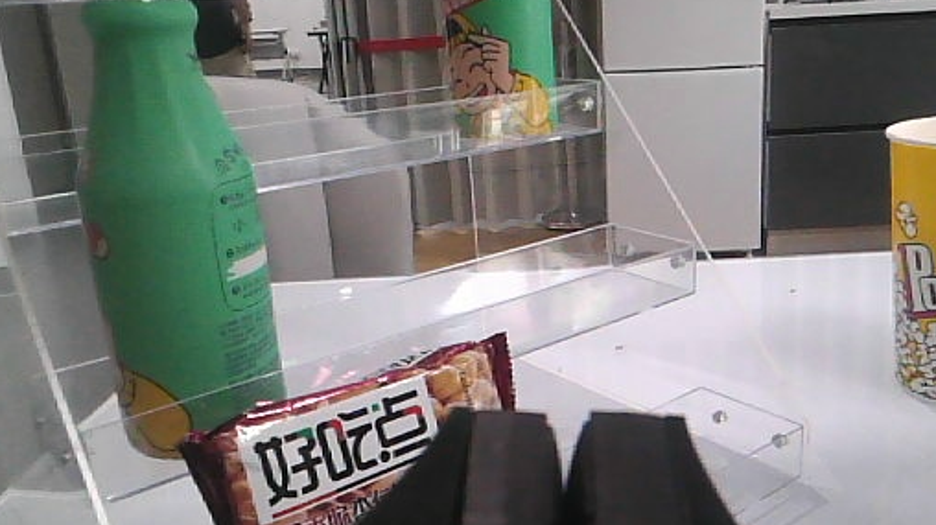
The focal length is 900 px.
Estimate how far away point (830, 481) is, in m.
0.519
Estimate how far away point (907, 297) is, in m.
0.599
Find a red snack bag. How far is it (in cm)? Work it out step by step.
Pixel: (286, 476)
Edge pixels: (214, 520), (513, 390)
Size in the image = sqrt((513 - 214)^2 + (520 - 390)^2) = 326 px
Actual size ≈ 13.4 cm
Depth = focal length * actual size / size in the image = 900 * 13.4 / 326 = 37.0 cm
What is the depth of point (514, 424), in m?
0.110
